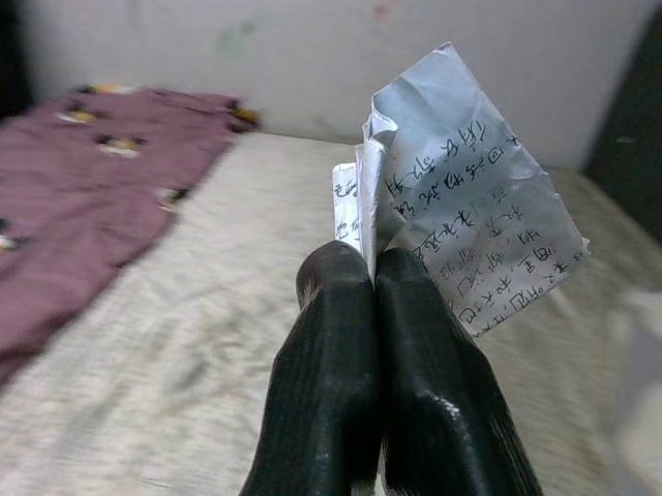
**Please tell me the depth of the surface at x=578, y=416 as seen from the camera. Measure in meters. Leave out the unit.**
0.570

**Please tell me the depth of the surface at x=368, y=317 as seen from the camera. Measure in meters. Leave out the unit.**
0.068

**Please tell me the depth of the surface at x=143, y=269 as seen from the camera. Measure in meters. Leave out the unit.**
0.745

